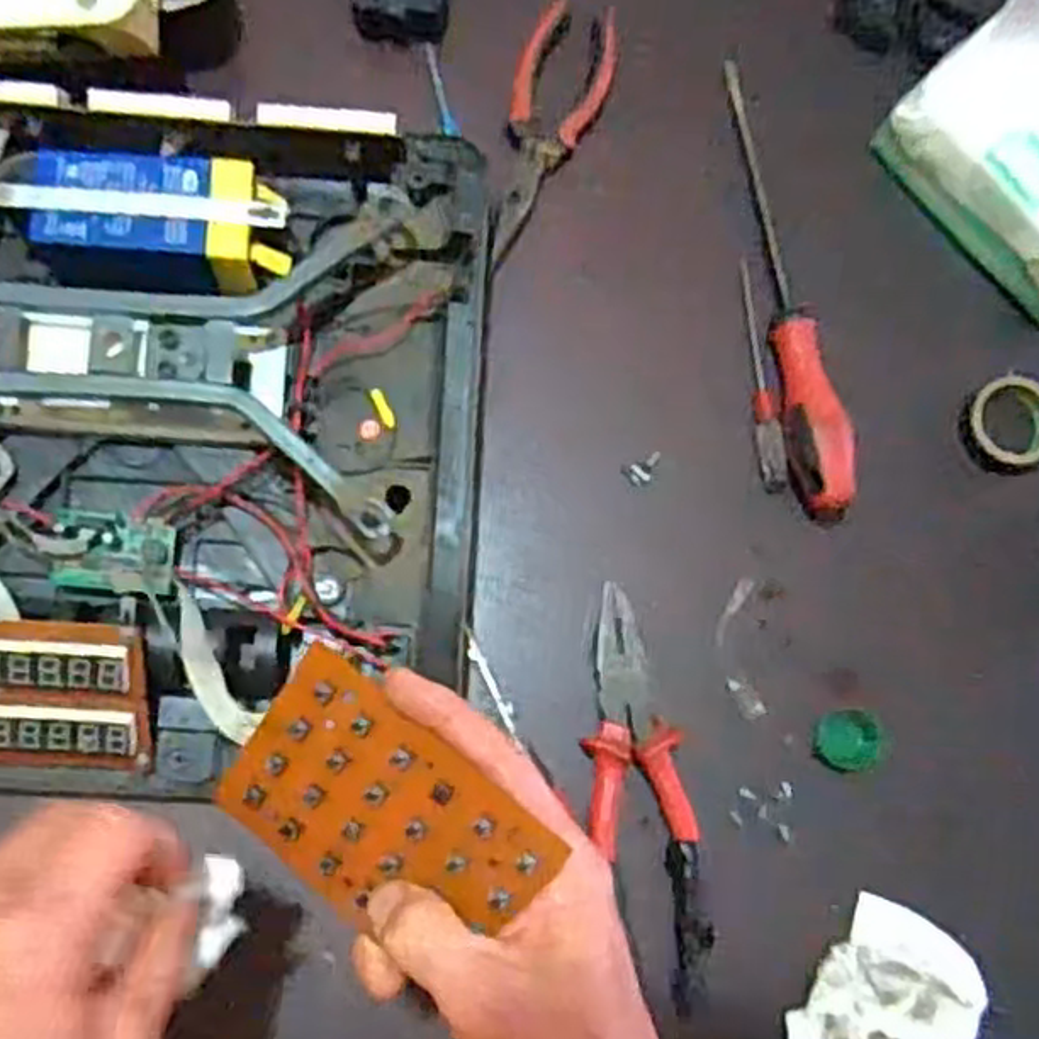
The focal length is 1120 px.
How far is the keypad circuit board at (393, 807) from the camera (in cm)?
36.9
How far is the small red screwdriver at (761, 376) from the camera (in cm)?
58.8
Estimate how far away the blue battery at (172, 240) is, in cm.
53.7
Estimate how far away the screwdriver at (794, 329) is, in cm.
58.6
